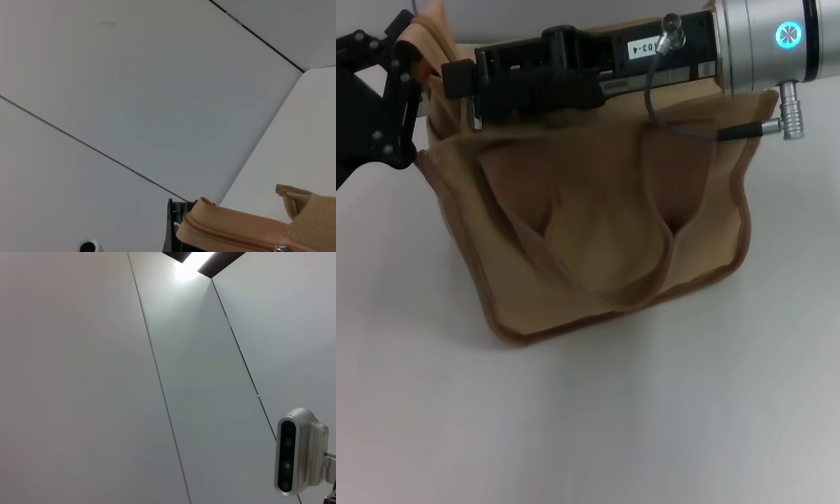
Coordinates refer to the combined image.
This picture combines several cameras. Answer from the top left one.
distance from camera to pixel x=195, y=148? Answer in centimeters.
71.3cm
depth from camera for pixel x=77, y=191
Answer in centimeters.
66.4cm
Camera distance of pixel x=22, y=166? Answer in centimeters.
63.1cm
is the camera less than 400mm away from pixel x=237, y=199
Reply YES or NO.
NO
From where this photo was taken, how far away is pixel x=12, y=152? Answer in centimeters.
62.4cm
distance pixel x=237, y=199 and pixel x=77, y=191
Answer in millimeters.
337mm
